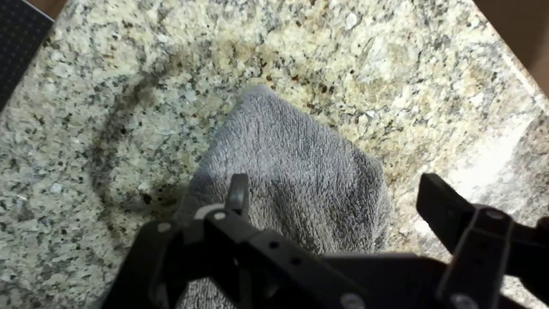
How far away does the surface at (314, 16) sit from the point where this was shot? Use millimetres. 254 mm.
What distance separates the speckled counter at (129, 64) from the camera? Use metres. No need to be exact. 0.25 m.
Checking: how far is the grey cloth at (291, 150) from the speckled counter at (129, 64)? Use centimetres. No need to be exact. 15 cm.
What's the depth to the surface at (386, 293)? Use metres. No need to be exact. 0.08 m.
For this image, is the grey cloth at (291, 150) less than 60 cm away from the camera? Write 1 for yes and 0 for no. 1
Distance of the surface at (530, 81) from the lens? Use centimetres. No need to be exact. 30 cm.
